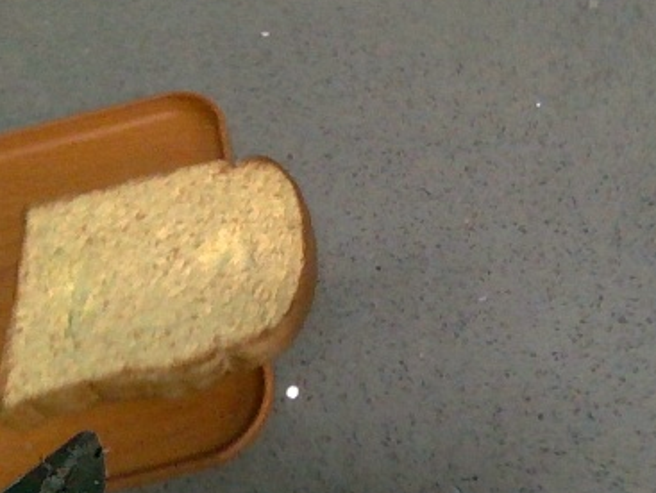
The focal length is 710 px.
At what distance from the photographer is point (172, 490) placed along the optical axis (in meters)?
0.284

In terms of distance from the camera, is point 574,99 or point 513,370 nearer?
point 513,370

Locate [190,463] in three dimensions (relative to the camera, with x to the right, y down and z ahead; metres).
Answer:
(-0.056, 0.088, 0.283)

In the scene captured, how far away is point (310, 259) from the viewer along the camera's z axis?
0.307m

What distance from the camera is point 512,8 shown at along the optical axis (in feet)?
1.447

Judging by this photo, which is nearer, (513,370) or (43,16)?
(513,370)

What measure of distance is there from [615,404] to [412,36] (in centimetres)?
25.4

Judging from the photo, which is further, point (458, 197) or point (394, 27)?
point (394, 27)

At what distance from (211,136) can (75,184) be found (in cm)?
7.9

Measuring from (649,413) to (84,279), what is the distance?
0.249 metres

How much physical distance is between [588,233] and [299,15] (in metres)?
0.237

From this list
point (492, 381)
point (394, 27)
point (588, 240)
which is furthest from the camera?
point (394, 27)

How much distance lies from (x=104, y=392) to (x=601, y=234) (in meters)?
0.235

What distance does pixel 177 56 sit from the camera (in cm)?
45.3

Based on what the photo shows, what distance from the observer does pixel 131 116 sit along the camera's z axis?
41.5cm

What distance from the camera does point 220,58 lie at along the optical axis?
446 millimetres

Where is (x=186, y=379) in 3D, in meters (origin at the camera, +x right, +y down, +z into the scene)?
(-0.058, 0.054, 0.289)

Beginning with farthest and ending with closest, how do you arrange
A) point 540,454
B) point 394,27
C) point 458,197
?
point 394,27 → point 458,197 → point 540,454

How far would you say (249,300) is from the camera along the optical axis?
0.296 metres

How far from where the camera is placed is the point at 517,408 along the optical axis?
28.5 cm

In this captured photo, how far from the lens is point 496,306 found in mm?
316

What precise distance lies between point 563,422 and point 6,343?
0.241m

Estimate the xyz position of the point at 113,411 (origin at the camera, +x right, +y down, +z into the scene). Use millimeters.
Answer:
(-94, 73, 309)
